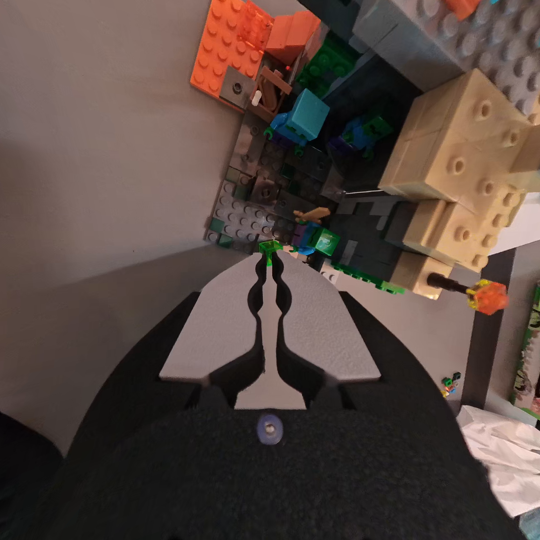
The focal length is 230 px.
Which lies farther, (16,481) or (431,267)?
(16,481)

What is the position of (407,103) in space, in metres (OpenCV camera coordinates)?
(0.064, -0.078, 0.106)

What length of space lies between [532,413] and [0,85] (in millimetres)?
584

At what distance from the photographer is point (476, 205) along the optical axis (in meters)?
0.07

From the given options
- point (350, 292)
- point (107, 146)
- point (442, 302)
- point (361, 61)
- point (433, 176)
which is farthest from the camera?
point (442, 302)

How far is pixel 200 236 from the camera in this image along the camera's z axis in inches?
5.83

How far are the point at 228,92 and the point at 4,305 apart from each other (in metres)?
0.17

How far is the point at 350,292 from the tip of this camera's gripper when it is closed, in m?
0.09

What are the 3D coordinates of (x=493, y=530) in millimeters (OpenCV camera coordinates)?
(39, 45, 40)

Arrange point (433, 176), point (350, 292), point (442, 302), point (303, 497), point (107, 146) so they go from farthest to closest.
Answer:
point (442, 302)
point (350, 292)
point (107, 146)
point (433, 176)
point (303, 497)

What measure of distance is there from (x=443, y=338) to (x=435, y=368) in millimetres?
37

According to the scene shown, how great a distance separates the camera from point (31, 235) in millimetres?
123

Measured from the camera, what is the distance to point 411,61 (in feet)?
0.22

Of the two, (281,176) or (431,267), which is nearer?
(431,267)

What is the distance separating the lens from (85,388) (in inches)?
5.96

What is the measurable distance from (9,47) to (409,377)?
0.687ft

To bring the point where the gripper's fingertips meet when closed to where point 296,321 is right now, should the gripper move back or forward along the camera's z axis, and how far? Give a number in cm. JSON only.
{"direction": "back", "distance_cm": 6.2}

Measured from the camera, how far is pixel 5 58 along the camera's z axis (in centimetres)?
10.4

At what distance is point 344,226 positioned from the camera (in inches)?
5.85

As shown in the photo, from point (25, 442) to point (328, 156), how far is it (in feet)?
0.87

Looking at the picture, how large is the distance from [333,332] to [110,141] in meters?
0.15

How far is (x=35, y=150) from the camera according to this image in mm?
115

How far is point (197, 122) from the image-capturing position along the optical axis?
5.19 inches

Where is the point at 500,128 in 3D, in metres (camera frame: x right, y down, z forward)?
(0.071, -0.044, 0.070)

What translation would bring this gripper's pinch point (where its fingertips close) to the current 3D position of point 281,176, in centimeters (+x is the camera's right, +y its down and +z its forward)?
(0.7, -5.3, 0.4)

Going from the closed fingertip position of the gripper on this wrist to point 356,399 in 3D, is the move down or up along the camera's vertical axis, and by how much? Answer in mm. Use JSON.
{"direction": "down", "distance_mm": 42}

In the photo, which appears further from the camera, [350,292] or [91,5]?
[350,292]
